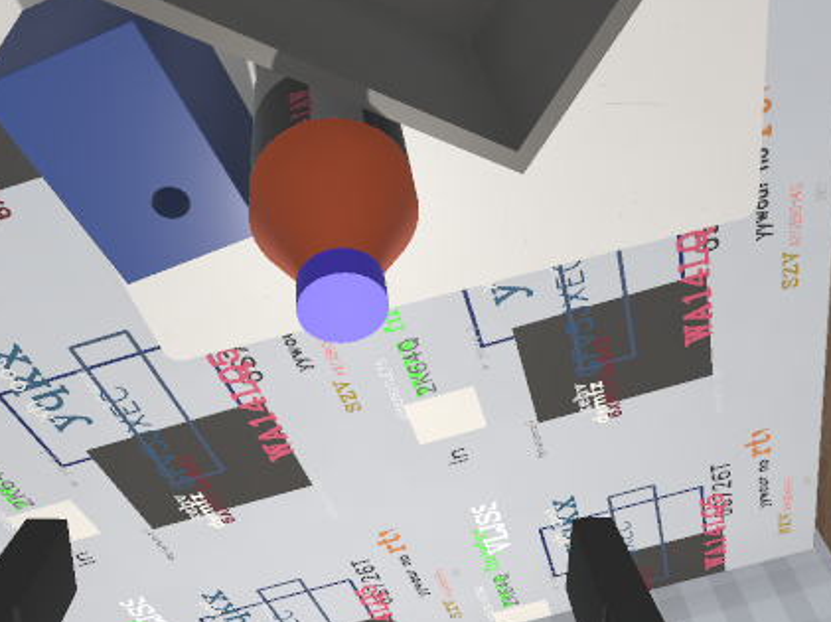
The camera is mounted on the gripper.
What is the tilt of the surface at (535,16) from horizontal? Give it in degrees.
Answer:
90 deg
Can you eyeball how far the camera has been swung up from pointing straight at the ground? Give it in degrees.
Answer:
42 deg
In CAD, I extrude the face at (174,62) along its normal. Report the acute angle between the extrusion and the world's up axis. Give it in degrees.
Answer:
90 deg
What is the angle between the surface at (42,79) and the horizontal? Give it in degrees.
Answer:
0 deg
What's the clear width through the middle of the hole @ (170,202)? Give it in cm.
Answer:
1.6 cm
